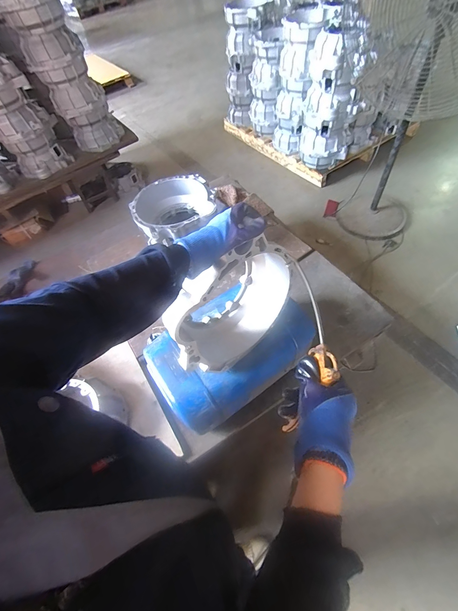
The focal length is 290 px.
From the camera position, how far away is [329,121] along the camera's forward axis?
177.2 centimetres

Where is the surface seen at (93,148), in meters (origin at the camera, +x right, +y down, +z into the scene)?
(-1.010, -1.166, 2.126)

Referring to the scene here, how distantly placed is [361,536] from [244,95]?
291.4 cm

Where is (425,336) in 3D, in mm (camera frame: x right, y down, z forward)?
(1014, 160, 1479)

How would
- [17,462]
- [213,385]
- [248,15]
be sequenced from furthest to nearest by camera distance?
[248,15] → [213,385] → [17,462]

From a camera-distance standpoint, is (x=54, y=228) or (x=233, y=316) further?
(x=54, y=228)

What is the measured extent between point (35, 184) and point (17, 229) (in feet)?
1.248

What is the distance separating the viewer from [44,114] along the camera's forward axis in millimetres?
1826

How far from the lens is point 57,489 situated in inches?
7.48

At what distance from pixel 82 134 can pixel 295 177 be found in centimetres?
161.1

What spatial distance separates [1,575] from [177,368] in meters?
0.646

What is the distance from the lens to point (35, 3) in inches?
60.21

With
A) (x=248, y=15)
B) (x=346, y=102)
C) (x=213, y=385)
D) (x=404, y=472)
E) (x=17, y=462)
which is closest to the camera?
(x=17, y=462)

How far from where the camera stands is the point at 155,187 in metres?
1.239

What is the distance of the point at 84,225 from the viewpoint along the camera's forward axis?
245.4cm

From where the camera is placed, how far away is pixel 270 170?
7.812 feet

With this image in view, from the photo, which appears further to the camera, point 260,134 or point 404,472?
point 260,134

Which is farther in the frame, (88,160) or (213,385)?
(88,160)

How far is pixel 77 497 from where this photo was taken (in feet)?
0.635

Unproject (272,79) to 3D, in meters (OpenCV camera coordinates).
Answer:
(0.316, -1.657, 2.099)

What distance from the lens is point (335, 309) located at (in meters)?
1.081

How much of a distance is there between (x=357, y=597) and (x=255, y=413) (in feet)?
2.306

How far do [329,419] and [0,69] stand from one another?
237.7 centimetres
